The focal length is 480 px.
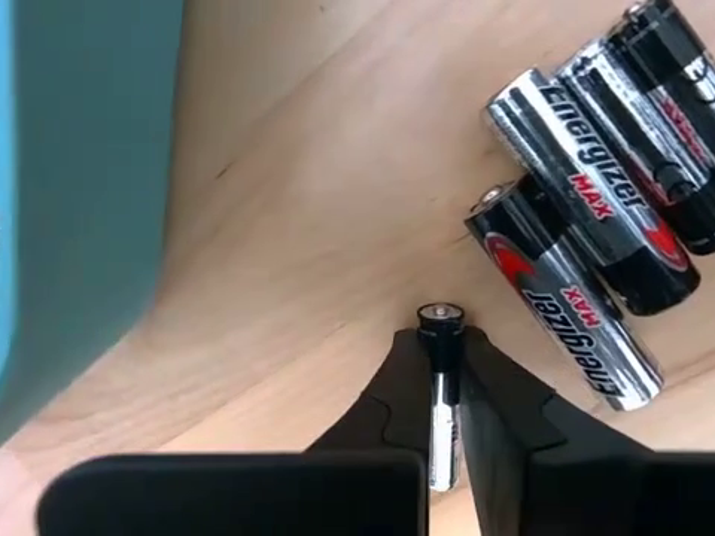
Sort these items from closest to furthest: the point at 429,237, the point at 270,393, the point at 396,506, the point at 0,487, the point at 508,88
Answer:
the point at 396,506, the point at 508,88, the point at 429,237, the point at 270,393, the point at 0,487

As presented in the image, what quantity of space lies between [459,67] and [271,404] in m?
0.09

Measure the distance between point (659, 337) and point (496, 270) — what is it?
0.03 metres

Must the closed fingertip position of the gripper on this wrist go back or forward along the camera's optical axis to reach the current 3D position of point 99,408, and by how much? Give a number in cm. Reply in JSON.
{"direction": "forward", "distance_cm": 2.4}

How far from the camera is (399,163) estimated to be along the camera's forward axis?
0.299 ft

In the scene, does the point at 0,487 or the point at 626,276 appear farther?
the point at 0,487

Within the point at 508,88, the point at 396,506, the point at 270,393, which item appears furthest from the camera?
the point at 270,393

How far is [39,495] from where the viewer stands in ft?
0.49

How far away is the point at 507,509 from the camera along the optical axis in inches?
2.57

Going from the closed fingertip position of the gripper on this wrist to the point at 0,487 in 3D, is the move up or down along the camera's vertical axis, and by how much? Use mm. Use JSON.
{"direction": "down", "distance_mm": 46}

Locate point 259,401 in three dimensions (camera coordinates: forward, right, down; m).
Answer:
(0.118, -0.023, 0.032)

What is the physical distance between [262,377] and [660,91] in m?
0.10

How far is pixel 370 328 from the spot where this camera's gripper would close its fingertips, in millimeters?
18

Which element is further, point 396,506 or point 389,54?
point 389,54

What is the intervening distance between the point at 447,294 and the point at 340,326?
0.03 meters

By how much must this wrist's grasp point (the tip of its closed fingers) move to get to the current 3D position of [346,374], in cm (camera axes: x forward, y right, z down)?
(0.1, -2.2, 0.4)

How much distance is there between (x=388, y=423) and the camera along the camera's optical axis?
6.4 cm

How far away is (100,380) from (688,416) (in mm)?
138

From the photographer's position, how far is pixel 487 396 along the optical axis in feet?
0.24

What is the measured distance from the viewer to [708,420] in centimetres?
9.2

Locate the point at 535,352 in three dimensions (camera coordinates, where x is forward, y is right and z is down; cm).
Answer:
(9.6, 3.6, 1.7)

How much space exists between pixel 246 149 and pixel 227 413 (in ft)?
0.21

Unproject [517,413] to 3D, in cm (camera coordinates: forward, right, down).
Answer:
(6.6, 2.3, 2.0)

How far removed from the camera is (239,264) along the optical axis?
4.22 inches

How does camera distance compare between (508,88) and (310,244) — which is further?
(310,244)

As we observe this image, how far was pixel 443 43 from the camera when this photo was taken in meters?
0.08

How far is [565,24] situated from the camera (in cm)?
7.7
